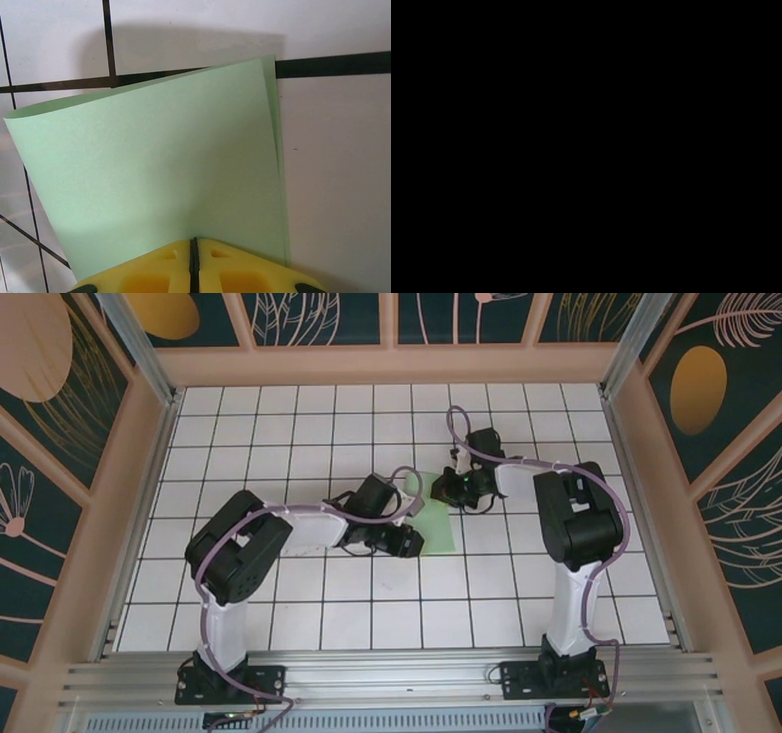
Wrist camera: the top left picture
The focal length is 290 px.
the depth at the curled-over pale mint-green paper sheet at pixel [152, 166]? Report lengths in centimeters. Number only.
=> 8.4
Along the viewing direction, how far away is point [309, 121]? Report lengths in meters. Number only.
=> 0.064
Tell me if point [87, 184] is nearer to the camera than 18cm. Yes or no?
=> Yes
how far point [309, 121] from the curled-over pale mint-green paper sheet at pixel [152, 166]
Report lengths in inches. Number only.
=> 1.7
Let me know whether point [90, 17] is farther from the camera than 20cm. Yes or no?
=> No
